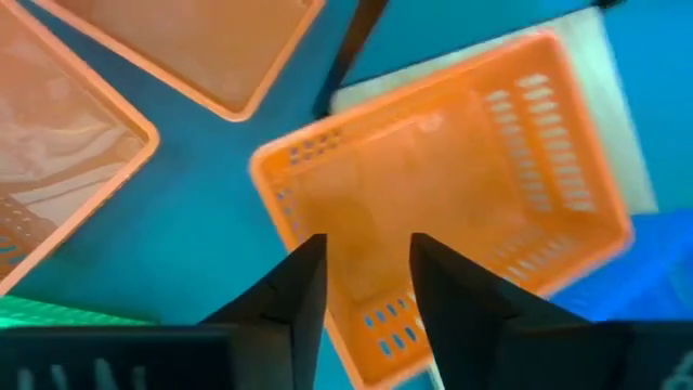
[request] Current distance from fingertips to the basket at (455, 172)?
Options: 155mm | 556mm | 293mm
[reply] 155mm
